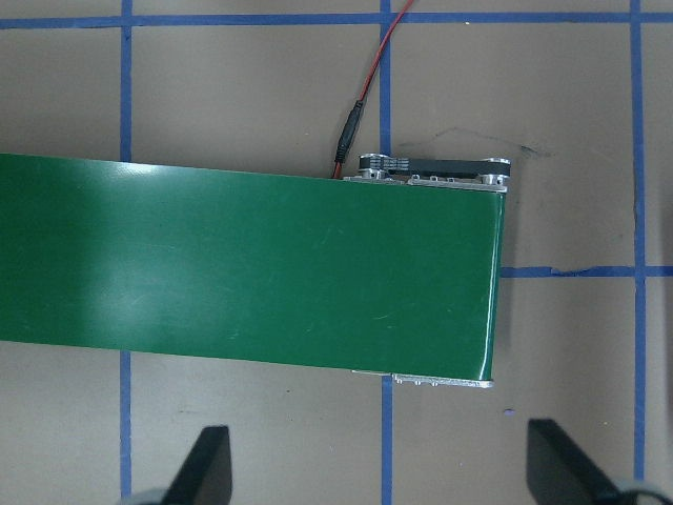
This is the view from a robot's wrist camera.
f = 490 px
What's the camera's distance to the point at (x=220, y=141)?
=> 0.451 metres
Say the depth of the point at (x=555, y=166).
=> 0.453 metres
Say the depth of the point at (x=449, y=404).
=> 0.453 metres
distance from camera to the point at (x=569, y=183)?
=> 0.453 metres
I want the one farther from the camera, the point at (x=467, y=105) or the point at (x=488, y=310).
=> the point at (x=467, y=105)
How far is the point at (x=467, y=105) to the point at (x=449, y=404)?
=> 0.279 metres
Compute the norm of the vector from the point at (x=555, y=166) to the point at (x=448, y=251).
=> 0.154 metres
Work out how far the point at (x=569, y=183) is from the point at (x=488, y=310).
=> 0.160 metres
